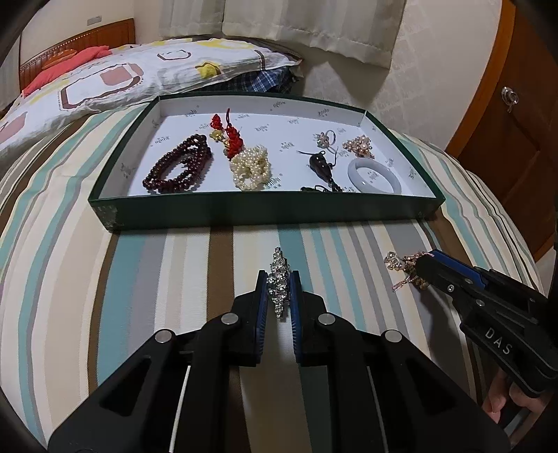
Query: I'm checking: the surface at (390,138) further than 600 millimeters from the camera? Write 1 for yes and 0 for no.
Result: 0
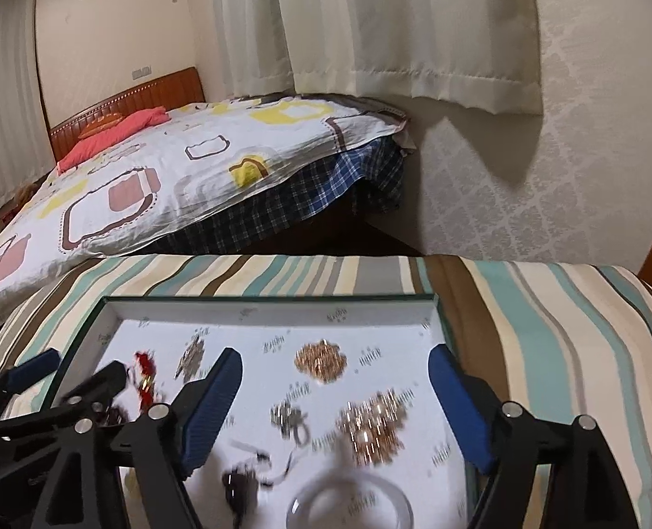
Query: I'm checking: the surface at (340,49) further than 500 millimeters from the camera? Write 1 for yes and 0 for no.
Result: 1
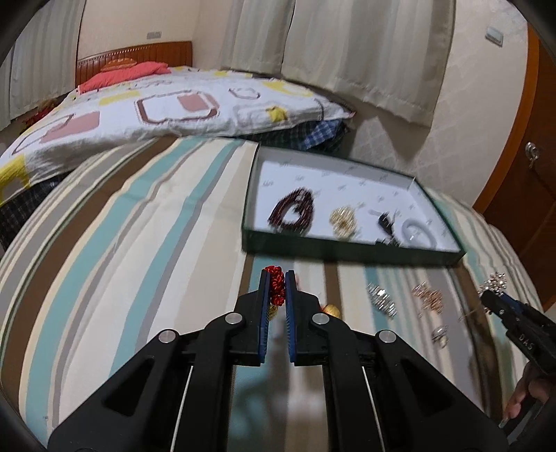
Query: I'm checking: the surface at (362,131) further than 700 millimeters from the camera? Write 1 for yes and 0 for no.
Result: 1
